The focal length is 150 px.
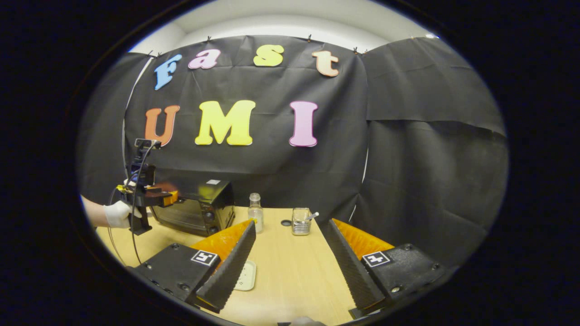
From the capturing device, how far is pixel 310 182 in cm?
80.6

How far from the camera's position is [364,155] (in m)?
0.81

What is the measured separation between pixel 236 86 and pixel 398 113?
0.87m

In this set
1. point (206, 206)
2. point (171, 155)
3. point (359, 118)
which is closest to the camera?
point (206, 206)

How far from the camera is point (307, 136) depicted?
2.454ft

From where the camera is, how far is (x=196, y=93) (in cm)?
61.3

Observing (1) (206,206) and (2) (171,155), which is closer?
(1) (206,206)

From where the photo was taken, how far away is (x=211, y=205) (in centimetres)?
38.8

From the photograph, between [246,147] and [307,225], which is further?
[246,147]

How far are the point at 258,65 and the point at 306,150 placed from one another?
0.64m

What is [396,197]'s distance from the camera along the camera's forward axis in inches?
22.14

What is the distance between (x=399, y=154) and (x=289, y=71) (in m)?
0.77

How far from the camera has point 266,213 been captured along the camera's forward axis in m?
0.68

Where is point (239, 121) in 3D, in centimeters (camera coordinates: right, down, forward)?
(-26.7, -27.3, 69.8)

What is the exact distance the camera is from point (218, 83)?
2.040 ft

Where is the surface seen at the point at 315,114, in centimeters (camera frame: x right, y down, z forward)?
(13.1, -32.1, 72.3)

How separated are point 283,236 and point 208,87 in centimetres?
95.8

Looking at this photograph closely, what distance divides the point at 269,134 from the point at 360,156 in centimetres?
55.2

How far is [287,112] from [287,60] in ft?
1.29

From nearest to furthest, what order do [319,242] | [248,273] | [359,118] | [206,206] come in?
[248,273]
[206,206]
[319,242]
[359,118]

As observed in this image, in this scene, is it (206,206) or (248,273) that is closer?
(248,273)

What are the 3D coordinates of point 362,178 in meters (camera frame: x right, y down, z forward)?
(0.454, 0.079, 0.840)

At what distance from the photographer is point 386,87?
56.1 centimetres
